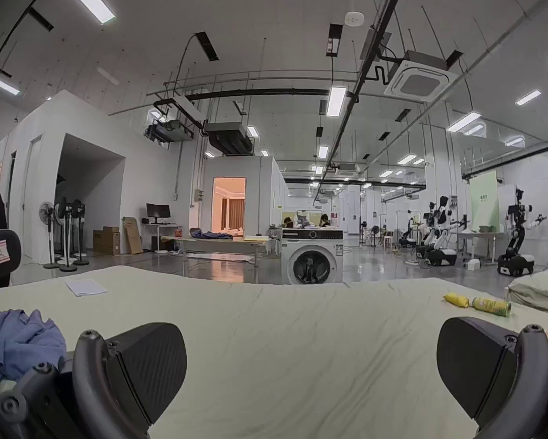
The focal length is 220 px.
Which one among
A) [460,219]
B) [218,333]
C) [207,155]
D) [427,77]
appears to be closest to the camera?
[218,333]

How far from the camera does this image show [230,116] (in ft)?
26.852

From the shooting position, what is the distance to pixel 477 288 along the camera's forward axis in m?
2.105

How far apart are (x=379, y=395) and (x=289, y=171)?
873.3cm

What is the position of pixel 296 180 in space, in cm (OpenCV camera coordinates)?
(79.8, -144.1, 816.5)

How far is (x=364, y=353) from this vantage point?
0.449 metres

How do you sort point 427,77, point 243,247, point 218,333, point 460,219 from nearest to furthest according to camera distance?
point 218,333, point 243,247, point 427,77, point 460,219

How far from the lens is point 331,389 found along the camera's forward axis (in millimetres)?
337

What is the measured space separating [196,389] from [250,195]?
6.904 m

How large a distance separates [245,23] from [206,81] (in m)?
2.686

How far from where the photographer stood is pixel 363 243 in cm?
742.9

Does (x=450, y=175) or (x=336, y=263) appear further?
(x=450, y=175)

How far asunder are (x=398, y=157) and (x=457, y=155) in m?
2.623

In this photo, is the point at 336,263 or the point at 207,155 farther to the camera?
the point at 207,155

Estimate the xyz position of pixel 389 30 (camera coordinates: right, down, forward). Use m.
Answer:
(2.369, -4.285, 3.334)

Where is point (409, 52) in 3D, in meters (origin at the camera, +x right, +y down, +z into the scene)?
(2.014, -2.665, 2.401)

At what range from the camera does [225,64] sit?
17.726ft

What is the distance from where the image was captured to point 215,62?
209.49 inches

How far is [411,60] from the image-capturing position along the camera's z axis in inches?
92.94

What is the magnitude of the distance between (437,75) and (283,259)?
12.009 feet

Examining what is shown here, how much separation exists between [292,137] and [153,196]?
584.6 centimetres

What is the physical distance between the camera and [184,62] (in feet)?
17.136

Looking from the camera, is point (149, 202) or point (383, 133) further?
point (383, 133)
